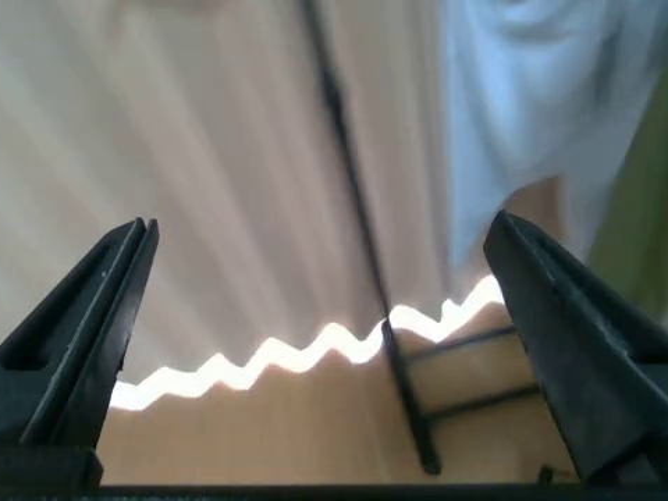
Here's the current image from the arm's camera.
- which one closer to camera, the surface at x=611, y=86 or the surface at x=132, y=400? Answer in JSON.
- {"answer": "surface at x=611, y=86"}
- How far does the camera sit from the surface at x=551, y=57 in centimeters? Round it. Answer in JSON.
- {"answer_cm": 72}
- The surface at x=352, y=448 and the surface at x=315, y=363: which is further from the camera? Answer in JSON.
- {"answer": "surface at x=315, y=363"}
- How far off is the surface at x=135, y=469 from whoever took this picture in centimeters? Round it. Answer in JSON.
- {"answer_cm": 132}
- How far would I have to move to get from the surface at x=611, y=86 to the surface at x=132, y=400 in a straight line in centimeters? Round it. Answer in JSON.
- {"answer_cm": 151}
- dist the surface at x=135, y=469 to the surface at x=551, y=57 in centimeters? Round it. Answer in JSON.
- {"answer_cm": 147}
